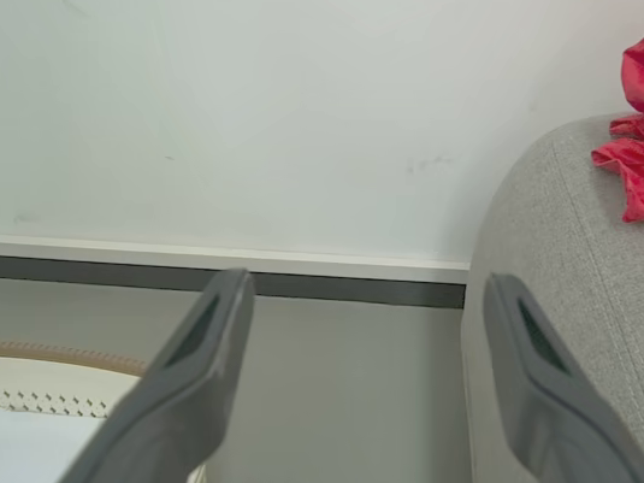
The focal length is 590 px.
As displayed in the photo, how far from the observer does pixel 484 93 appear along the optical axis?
591 mm

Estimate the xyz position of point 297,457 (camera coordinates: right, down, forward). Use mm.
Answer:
(-24, 220, 600)

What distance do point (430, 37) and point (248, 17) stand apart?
6.99 inches

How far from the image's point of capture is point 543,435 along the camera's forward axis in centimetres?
7.8

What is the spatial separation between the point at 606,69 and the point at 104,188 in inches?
22.61

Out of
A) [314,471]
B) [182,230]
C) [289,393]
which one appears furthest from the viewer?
[182,230]

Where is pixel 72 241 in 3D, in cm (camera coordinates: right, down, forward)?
(-31.7, 0.0, 78.1)

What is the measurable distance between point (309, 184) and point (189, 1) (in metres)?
0.23

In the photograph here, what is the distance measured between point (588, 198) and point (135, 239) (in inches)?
22.65

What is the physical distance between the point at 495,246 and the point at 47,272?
2.049 feet

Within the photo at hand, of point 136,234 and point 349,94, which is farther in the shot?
point 136,234

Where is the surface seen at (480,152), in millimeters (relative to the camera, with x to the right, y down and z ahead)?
(173, -97, 629)

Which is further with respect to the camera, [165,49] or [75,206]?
[75,206]

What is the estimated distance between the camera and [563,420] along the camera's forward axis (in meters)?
0.07

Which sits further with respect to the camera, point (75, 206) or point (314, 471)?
point (75, 206)

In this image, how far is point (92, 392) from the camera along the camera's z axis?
532 mm

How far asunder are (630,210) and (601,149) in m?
0.08

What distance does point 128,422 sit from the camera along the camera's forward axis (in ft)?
0.26

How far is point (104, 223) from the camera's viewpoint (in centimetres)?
76.0

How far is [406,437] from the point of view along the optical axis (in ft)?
2.01

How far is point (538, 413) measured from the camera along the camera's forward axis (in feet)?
0.26

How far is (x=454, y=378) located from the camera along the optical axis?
0.67m

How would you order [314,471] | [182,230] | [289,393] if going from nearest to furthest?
[314,471] < [289,393] < [182,230]
